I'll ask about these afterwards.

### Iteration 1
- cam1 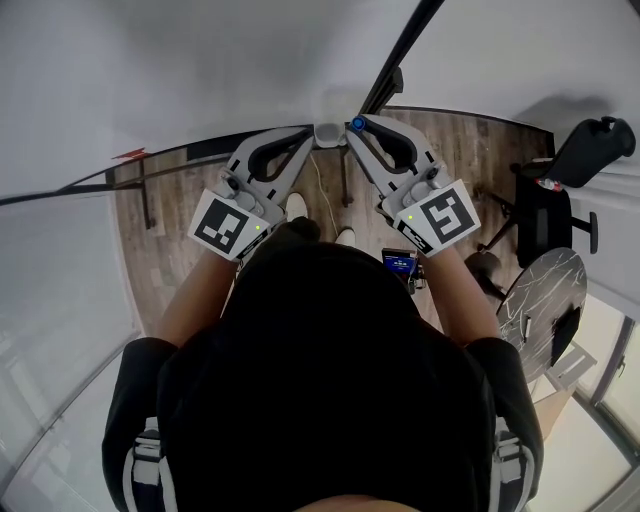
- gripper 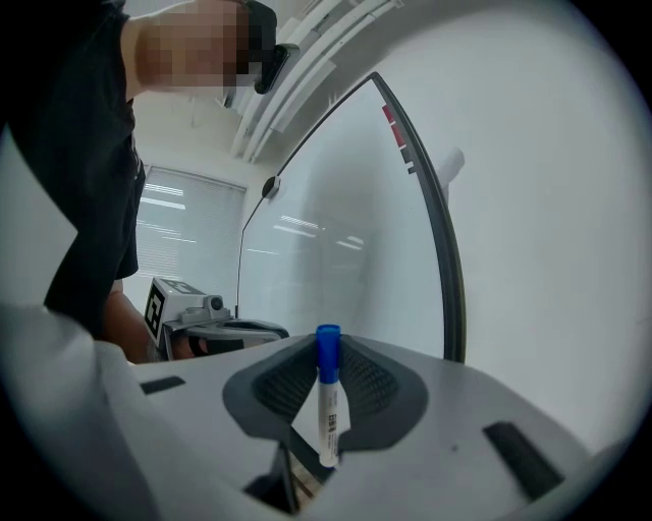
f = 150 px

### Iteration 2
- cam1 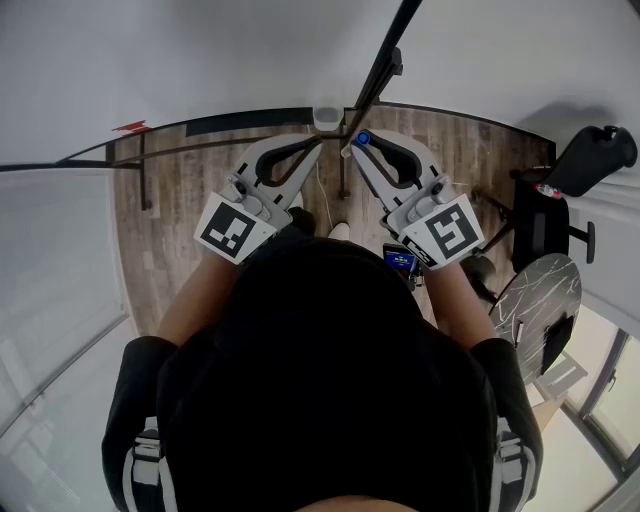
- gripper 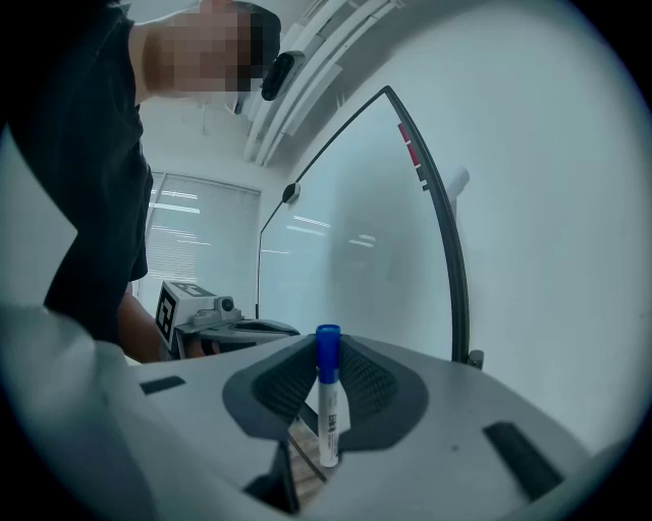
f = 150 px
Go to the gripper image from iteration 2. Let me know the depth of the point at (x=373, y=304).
0.267 meters
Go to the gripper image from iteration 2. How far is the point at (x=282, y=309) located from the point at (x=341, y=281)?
0.410 meters
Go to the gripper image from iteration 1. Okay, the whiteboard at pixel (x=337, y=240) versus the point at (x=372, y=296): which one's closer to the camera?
the point at (x=372, y=296)
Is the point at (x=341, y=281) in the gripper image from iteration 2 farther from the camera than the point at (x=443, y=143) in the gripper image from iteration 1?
yep
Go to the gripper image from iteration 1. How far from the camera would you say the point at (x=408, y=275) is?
0.158 meters
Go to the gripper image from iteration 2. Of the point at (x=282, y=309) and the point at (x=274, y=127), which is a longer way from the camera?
the point at (x=274, y=127)
